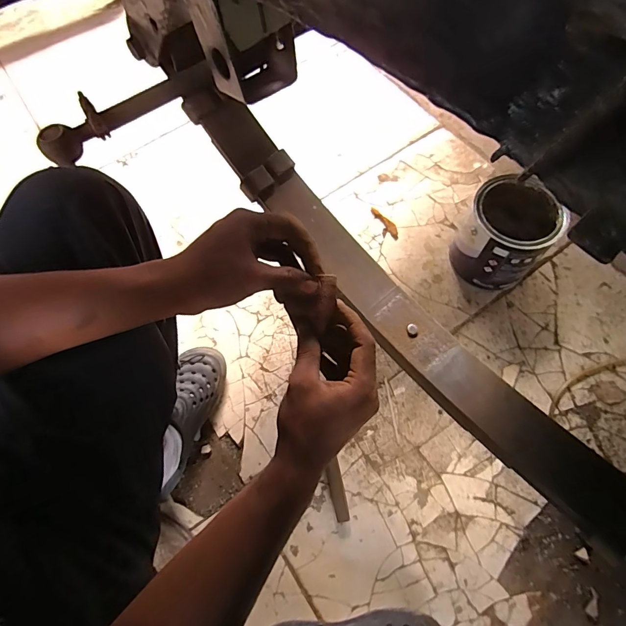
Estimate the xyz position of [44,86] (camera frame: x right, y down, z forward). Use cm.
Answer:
(-79.5, -67.0, 113.6)

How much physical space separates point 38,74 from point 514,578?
163.6 cm

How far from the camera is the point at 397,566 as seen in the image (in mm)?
573

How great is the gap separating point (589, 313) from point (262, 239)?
67.5cm

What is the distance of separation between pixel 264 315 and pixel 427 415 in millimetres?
352

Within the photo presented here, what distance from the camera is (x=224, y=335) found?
0.74 m

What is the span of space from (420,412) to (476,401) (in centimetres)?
24.5

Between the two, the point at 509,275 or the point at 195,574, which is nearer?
the point at 195,574

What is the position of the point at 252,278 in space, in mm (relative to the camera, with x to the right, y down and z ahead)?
(-49, -28, 314)

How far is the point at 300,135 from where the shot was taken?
43.84 inches

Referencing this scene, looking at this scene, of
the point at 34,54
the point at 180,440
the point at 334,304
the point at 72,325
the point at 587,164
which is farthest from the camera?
the point at 34,54

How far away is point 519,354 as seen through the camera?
69.1 cm

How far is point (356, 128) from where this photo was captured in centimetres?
105.9

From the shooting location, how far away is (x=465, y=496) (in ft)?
2.01

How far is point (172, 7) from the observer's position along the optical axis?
33.5cm

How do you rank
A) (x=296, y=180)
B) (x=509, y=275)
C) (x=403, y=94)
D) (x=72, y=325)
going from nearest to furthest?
1. (x=72, y=325)
2. (x=296, y=180)
3. (x=509, y=275)
4. (x=403, y=94)

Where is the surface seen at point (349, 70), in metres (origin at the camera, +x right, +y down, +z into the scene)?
(0.097, -0.641, 1.016)

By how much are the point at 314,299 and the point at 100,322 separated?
6.90 inches

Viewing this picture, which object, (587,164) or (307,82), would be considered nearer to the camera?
(587,164)

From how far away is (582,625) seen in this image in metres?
0.54

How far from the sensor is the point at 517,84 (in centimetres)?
15.8

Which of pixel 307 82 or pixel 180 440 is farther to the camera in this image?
pixel 307 82

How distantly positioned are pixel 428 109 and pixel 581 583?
3.237 feet
